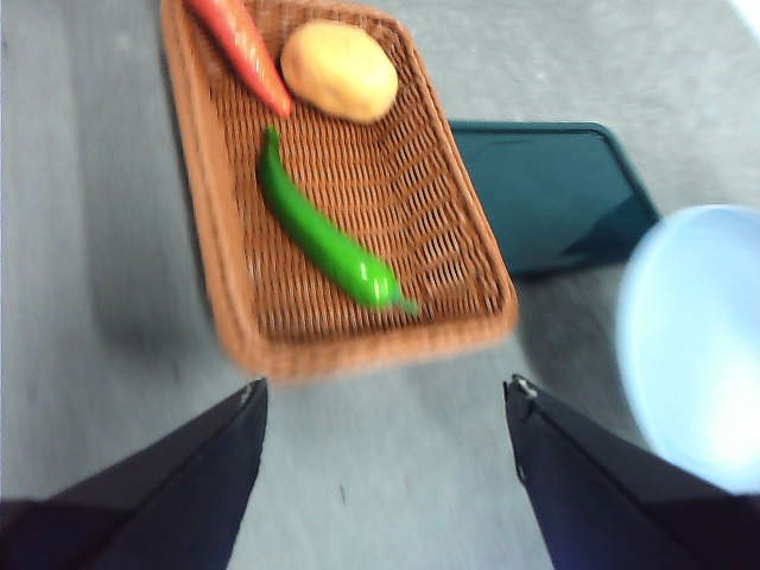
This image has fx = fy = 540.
Shift the hand to face the wicker basket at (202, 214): how much over and up or down? Tell me briefly.
Answer:
Adjust 11 centimeters left and 0 centimeters up.
Q: lateral offset of the green pepper from the end effector's fingertips. Tell me briefly.
Answer:
It's 4 centimeters left.
Depth to the wicker basket, please. Tell me briefly.
Answer:
Looks like 31 centimeters.
How much further along its pointing direction must the tool tip go to reach the level of the green pepper? Tell me briefly.
Answer:
I'd say 23 centimeters.
